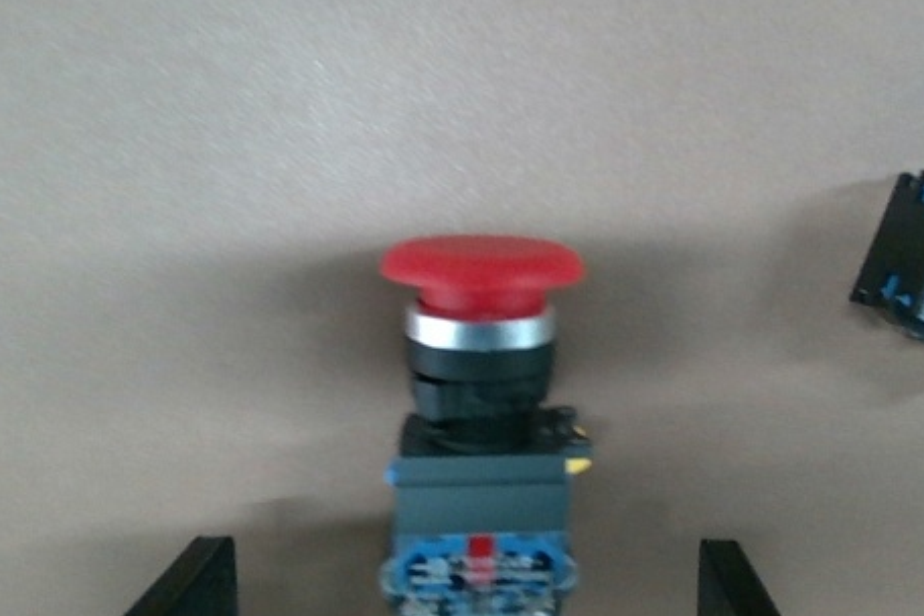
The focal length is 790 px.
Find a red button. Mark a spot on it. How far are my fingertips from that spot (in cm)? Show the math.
Where the fingertips would meet: pixel (469, 556), depth ≈ 16.4 cm
Red button: pixel (469, 276), depth ≈ 14.0 cm
Forward = object depth − fingertip depth = 14.0 − 16.4 = -2.4 cm
Right of the fingertips ≈ 0.1 cm
Down from the fingertips ≈ -5.9 cm
Straight-line distance = √(forward² + right² + down²) = √((-2.4)² + 0.1² + (-5.9)²) = 6.4 cm
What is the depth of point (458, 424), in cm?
14.5
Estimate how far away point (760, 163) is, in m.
0.174
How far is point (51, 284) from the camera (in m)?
0.161
